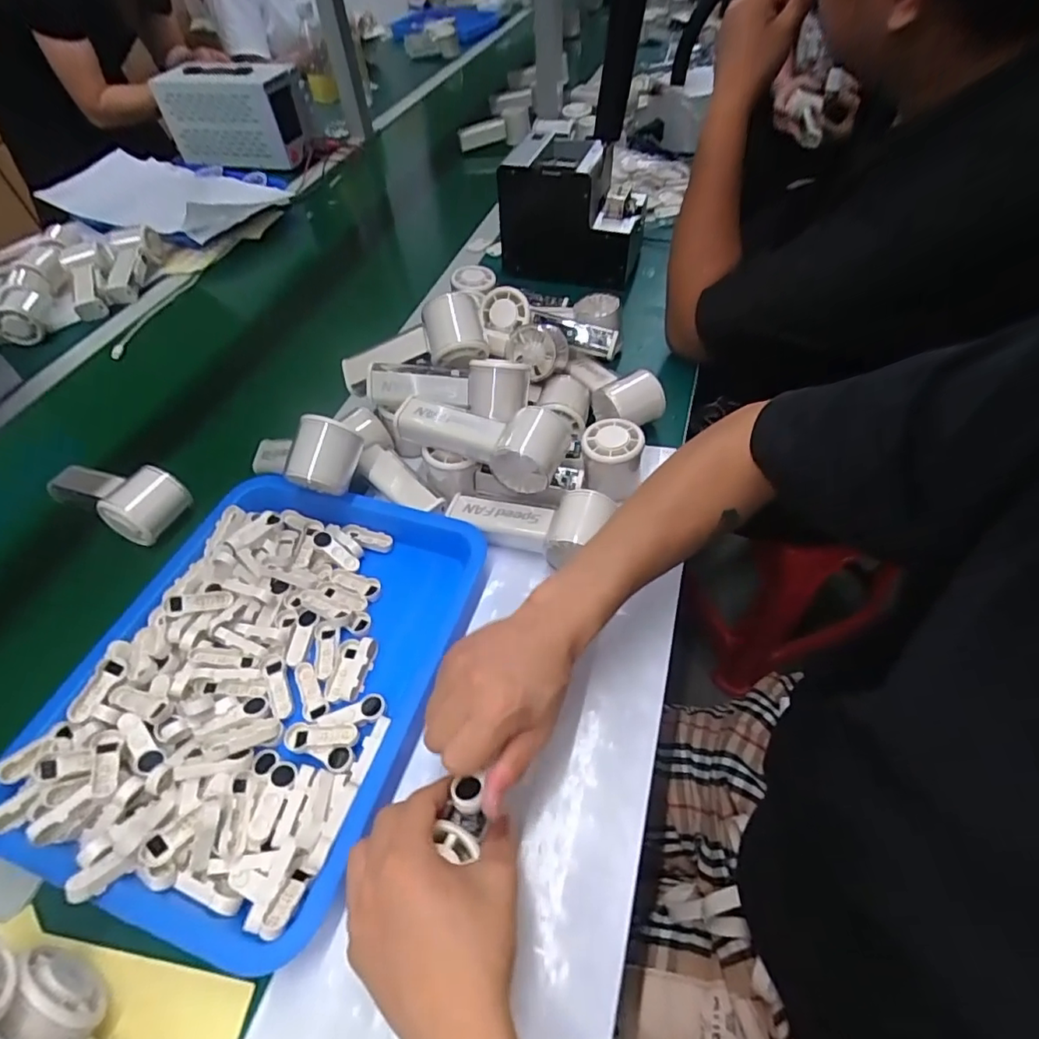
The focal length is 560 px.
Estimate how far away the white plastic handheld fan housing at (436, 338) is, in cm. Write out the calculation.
Opposite edges: (342, 365), (483, 320)
Real span ~ 14.5 cm
Apparent span = sqrt((483 - 342)**2 + (365 - 320)**2) = 148 px
Distance from the camera = focal length * real span / apparent span = 560 * 14.5 / 148 = 54.9 cm
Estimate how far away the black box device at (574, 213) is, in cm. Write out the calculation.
Opposite edges: (570, 137), (570, 285)
Real span ~ 20.4 cm
Apparent span = 285 - 137 = 148 px
Distance from the camera = focal length * real span / apparent span = 560 * 20.4 / 148 = 77.2 cm
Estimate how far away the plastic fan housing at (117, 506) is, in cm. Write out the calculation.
Opposite edges: (66, 467), (170, 526)
Real span ~ 11.8 cm
Apparent span = sqrt((170 - 66)**2 + (526 - 467)**2) = 120 px
Distance from the camera = focal length * real span / apparent span = 560 * 11.8 / 120 = 55.1 cm
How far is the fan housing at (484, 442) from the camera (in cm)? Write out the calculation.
Opposite edges: (408, 398), (558, 467)
Real span ~ 14.7 cm
Apparent span = sqrt((558 - 408)**2 + (467 - 398)**2) = 165 px
Distance from the camera = focal length * real span / apparent span = 560 * 14.7 / 165 = 49.9 cm
